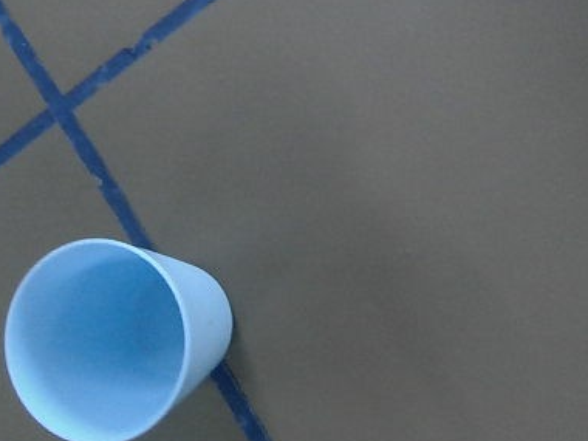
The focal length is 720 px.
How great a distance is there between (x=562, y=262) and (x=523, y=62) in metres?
0.092

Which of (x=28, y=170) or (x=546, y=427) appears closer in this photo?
(x=546, y=427)

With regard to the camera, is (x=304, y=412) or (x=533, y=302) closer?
(x=533, y=302)

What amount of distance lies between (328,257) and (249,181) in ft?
0.176

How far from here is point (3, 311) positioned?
0.377 m

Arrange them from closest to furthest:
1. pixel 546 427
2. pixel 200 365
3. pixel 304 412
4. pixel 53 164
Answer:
pixel 200 365 → pixel 546 427 → pixel 304 412 → pixel 53 164

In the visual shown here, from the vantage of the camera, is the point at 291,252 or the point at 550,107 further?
the point at 291,252

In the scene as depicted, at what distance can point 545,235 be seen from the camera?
317 mm

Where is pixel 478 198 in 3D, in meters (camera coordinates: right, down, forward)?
(0.084, -0.010, 0.324)

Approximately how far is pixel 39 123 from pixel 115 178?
54 mm

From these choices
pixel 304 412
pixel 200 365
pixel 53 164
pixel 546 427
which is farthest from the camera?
pixel 53 164

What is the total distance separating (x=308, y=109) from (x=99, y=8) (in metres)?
0.127

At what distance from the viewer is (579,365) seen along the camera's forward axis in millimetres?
311

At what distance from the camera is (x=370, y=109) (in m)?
0.338

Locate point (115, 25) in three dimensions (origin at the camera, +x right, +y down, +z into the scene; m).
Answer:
(-0.093, -0.102, 0.371)

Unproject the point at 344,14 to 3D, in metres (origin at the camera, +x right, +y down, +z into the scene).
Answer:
(0.024, -0.100, 0.343)

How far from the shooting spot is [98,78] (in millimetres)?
372

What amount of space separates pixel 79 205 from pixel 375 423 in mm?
183

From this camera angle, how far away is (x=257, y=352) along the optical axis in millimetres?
344

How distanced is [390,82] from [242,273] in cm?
11.6

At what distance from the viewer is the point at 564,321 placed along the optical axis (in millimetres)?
313

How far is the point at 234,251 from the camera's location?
1.147 ft

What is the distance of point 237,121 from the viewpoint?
1.157 ft
